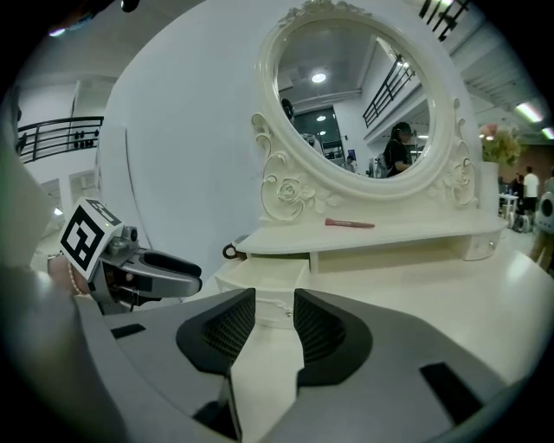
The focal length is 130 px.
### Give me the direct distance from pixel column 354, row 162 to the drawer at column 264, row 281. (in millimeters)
4925 mm.

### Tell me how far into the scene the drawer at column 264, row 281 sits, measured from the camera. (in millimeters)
293 mm.

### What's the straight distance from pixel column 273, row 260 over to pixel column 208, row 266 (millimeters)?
480 mm.

